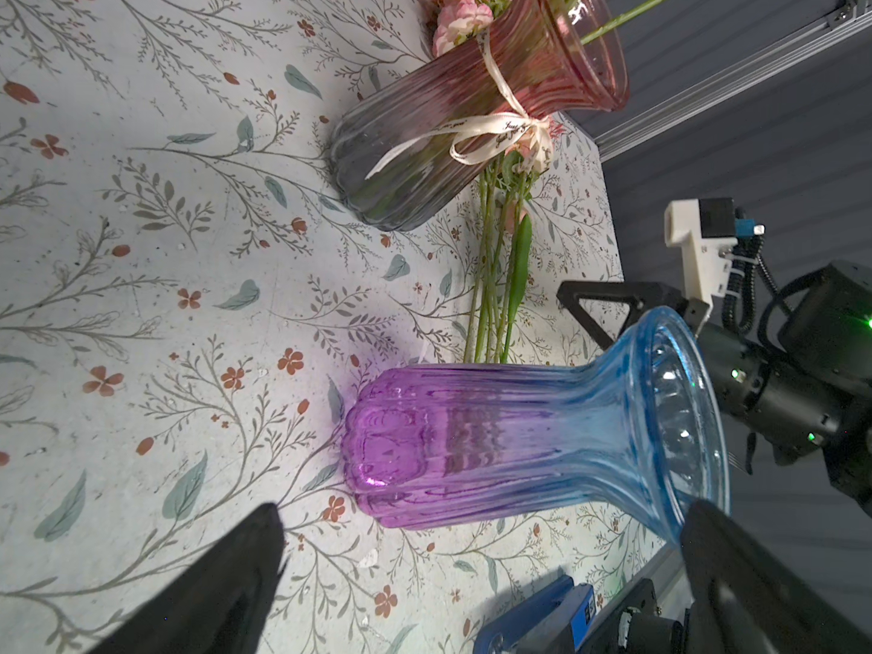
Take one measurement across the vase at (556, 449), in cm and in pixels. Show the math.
Real size: about 22.2 cm
Opposite edges: (355, 497), (718, 412)
Apparent size = sqrt((718 - 355)^2 + (497 - 412)^2) = 373 px
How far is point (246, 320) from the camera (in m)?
0.258
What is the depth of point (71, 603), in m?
0.176
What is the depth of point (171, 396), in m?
0.220
